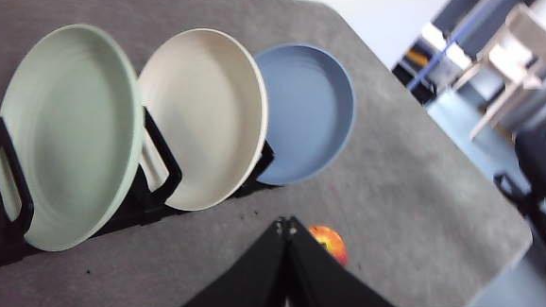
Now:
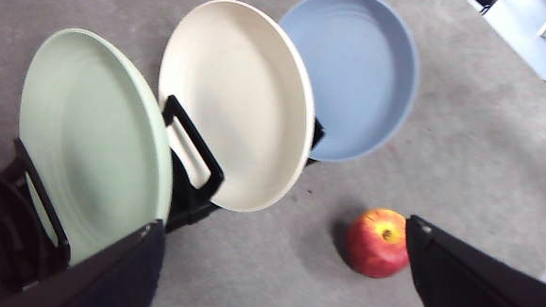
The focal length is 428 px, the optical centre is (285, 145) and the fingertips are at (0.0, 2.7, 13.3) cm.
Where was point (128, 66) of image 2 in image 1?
[120, 54]
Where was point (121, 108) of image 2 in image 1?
[103, 99]
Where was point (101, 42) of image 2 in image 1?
[100, 35]
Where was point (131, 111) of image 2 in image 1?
[113, 103]
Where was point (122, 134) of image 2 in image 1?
[99, 123]
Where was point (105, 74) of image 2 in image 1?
[94, 68]
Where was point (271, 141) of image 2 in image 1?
[227, 147]
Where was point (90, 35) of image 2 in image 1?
[90, 29]
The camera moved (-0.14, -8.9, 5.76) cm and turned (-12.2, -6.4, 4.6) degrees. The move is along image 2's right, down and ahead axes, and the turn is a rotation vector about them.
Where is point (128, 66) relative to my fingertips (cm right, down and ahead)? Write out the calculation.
Match in image 1: (120, 54)
Lens distortion: small
Without the rotation = (120, 54) rotated by (12.2, 6.4, -4.6) degrees = (153, -29)
Disparity in y = -29 - 66 = -95 px
Pixels from centre = -29 - 145 = -174 px
Depth = (focal length · move down - pixels from centre · move ahead) / disparity = (428 · (-8.9) - (-174) · 5.76) / (-95) = (-3809.2 - (-1002.24)) / (-95) = -2806.96 / (-95) = 29.5 cm
Right of the camera = (x - centre x) · depth / focal length = (128 - 285) · 29.5 / 428 = -10.8 cm
Down from the camera = (y - centre y) · depth / focal length = (66 - 145) · 29.5 / 428 = -5.4 cm
From the fingertips = (right, down, depth) - fingertips = (-10.8, -5.4, 29.5) - (0.0, 2.7, 13.3) = (-10.8, -8.1, 16.2) cm
Between the fingers? no
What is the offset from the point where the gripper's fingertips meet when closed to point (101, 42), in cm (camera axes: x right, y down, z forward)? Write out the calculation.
Match in image 1: (100, 35)
Lens distortion: small
Without the rotation = (100, 35) rotated by (12.2, 6.4, -4.6) degrees = (131, -48)
Disparity in y = -48 - 42 = -90 px
Pixels from centre = -48 - 145 = -193 px
Depth = (focal length · move down - pixels from centre · move ahead) / disparity = (428 · (-8.9) - (-193) · 5.76) / (-90) = (-3809.2 - (-1111.68)) / (-90) = -2697.52 / (-90) = 30.0 cm
Right of the camera ≈ -12.8 cm
Down from the camera ≈ -7.1 cm
From the fingertips = (right, down, depth) - fingertips = (-12.8, -7.1, 30.0) - (0.0, 2.7, 13.3) = (-12.8, -9.8, 16.7) cm
Between the fingers? no
